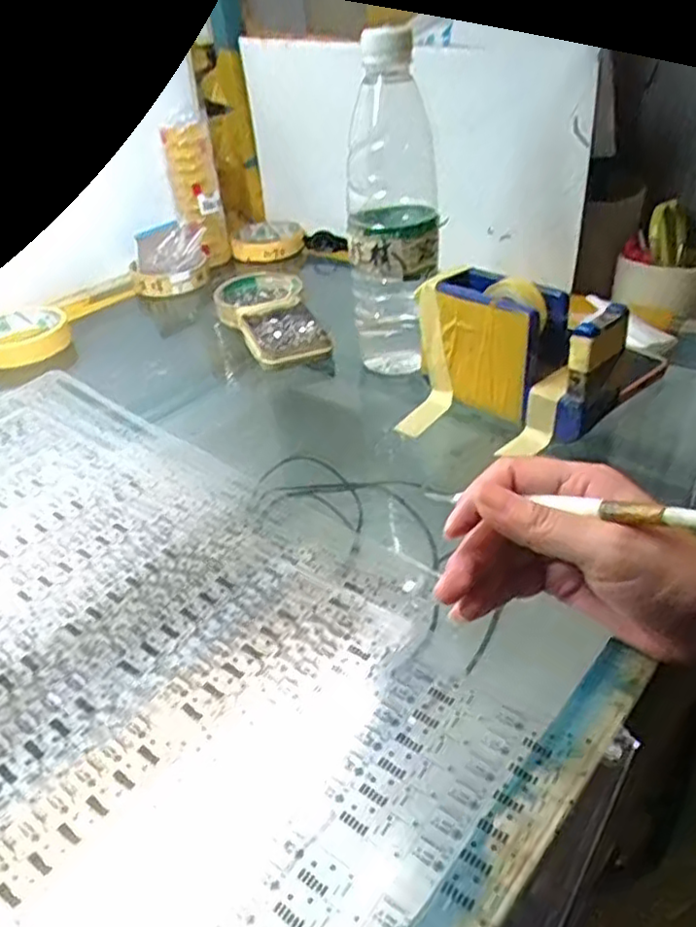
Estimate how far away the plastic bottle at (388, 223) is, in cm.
48.9
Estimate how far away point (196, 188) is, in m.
0.741
